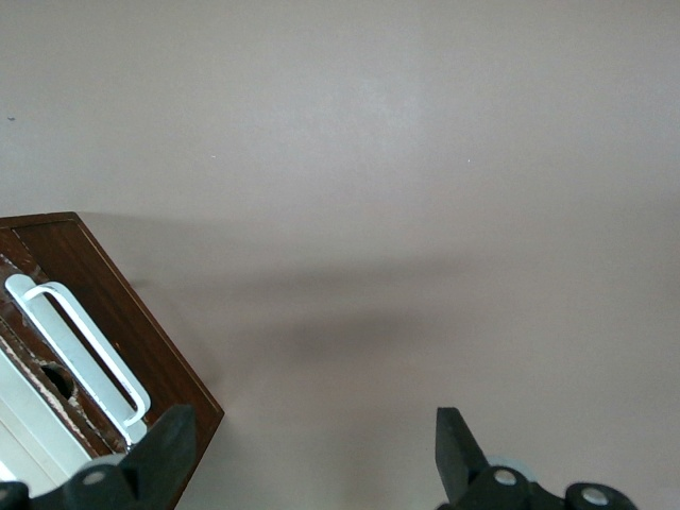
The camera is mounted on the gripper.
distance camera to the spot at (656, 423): 62.8 centimeters.
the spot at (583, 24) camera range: 50.4 centimeters.
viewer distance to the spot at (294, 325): 59.3 centimeters.
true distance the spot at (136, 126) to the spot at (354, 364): 44.0 centimeters.
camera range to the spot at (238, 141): 53.6 centimeters.
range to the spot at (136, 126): 53.2 centimeters.
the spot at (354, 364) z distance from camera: 60.7 centimeters.
